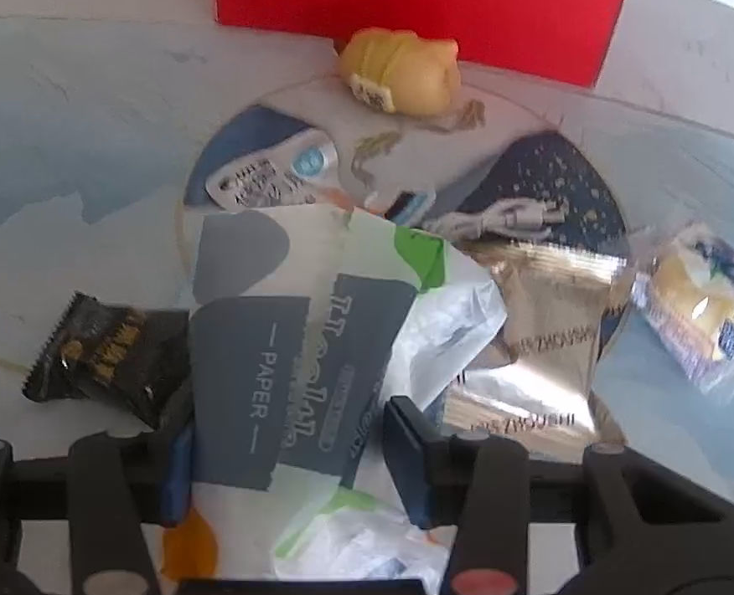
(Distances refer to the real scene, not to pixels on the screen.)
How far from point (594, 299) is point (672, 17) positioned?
38.4 centimetres

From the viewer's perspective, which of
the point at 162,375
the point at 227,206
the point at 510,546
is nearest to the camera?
the point at 510,546

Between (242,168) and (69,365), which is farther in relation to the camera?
(242,168)

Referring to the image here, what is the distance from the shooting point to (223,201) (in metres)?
0.289

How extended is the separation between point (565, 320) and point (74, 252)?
0.711 ft

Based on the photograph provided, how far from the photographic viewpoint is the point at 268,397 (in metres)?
0.112

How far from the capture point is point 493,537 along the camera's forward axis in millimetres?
68

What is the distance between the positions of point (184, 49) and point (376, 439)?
1.081 feet

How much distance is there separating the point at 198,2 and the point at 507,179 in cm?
26.0

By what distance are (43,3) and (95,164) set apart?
21.5 cm

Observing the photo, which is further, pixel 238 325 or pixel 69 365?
pixel 69 365

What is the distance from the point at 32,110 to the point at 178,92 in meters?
0.091

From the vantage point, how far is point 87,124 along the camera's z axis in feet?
1.031

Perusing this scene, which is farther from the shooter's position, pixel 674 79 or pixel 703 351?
pixel 674 79

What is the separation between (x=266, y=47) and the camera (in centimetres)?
37.3

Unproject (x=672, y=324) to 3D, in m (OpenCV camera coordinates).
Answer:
(0.143, 0.014, 0.264)

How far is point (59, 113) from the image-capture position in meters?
0.318

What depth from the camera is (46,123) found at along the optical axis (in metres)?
0.312

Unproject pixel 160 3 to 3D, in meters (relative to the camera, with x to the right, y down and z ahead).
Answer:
(-0.148, -0.215, 0.399)

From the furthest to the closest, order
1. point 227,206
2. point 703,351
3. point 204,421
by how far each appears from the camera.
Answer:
1. point 227,206
2. point 703,351
3. point 204,421

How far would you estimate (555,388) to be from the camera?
23.2 cm

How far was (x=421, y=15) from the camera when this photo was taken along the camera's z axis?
36.8 cm

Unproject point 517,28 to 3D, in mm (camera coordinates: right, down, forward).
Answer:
(101, -171, 367)
